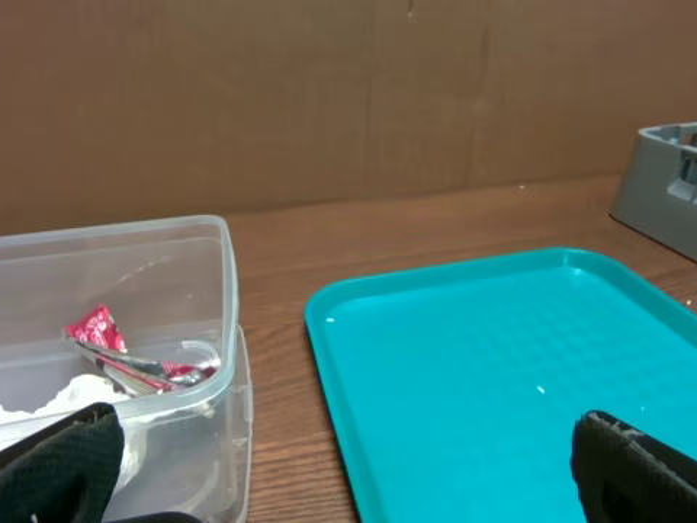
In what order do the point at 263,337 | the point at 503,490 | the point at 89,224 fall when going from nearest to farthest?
the point at 503,490 → the point at 263,337 → the point at 89,224

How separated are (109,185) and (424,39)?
40.9cm

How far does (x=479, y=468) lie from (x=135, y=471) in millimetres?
195

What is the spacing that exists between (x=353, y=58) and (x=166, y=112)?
222mm

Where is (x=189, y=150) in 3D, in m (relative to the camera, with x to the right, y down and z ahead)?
(-0.187, -0.131, 0.556)

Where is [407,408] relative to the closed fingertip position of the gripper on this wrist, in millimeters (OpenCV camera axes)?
(40, 65, 221)

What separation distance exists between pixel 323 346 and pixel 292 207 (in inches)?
11.59

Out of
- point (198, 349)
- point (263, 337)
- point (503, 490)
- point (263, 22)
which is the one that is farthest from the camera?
point (263, 22)

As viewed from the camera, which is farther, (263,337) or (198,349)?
(263,337)

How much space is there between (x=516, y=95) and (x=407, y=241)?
25.8 cm

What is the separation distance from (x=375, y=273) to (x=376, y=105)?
0.752 feet

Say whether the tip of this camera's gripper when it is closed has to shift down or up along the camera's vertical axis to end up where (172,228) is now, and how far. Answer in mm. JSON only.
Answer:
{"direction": "up", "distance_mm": 57}

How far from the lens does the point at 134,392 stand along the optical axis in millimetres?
278

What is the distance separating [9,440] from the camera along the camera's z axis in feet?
0.575

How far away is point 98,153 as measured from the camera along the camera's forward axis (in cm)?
53.6

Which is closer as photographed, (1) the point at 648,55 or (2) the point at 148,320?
(2) the point at 148,320

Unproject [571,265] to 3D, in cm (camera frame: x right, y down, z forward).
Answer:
(22.1, 0.4, 46.5)

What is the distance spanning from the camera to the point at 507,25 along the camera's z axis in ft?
1.849

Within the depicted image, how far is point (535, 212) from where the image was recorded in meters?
0.592

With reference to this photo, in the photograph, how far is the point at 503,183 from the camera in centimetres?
67.0

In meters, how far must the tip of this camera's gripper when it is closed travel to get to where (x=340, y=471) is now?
0.203

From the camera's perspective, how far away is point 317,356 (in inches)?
13.54

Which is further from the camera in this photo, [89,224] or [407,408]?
[89,224]

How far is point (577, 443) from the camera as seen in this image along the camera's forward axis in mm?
95

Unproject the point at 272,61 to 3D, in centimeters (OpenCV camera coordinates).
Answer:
(-8.5, -22.4, 52.8)

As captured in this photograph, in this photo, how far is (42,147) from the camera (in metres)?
0.521

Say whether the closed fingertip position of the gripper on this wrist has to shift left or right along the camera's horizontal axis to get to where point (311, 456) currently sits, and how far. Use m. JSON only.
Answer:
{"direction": "left", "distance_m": 0.022}
